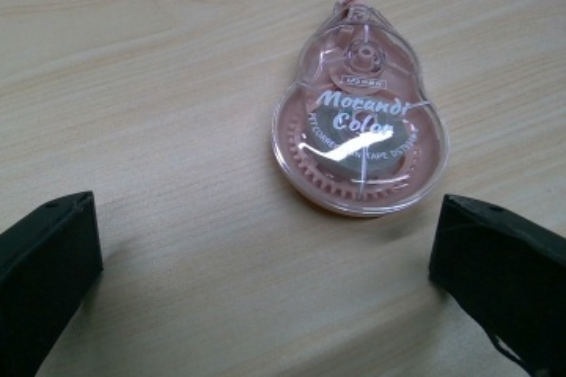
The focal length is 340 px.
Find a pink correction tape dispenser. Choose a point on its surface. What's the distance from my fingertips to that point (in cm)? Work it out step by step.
Where the fingertips would meet: at (263, 211), depth ~ 11.4 cm
Pink correction tape dispenser: at (360, 137), depth ~ 9.9 cm
Forward = object depth - fingertip depth = 9.9 - 11.4 = -1.5 cm
Right of the fingertips ~ 2.7 cm
Down from the fingertips ~ -2.2 cm
Straight-line distance = sqrt(forward**2 + right**2 + down**2) = sqrt((-1.5)**2 + 2.7**2 + (-2.2)**2) = 3.8 cm
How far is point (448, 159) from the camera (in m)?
0.112
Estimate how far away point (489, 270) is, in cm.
6.9
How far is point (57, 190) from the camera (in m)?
0.109
